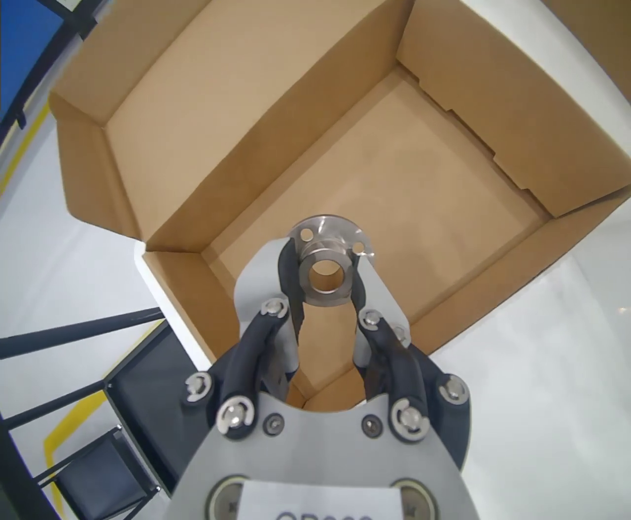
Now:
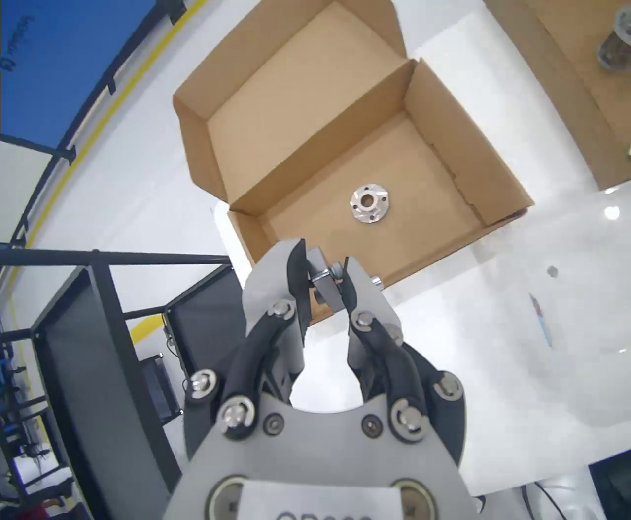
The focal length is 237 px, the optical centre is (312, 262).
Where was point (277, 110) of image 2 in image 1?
[204, 86]
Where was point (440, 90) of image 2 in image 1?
[463, 20]
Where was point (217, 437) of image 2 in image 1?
on the gripper
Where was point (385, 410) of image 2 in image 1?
on the gripper
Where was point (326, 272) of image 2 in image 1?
moved
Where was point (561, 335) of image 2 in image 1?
out of view
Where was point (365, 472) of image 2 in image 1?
on the gripper
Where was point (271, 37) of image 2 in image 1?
out of view
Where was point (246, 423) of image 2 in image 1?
on the gripper
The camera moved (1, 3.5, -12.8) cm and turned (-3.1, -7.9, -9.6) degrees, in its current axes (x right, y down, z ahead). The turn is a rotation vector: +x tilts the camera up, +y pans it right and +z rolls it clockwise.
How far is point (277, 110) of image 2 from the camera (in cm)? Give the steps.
Same point in image 1: (204, 86)
Lens distortion: too large to triangulate
Depth by eye ≈ 34.1 cm
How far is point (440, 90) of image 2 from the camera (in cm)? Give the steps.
Same point in image 1: (463, 20)
Lens distortion: too large to triangulate
Depth by eye ≈ 24.9 cm
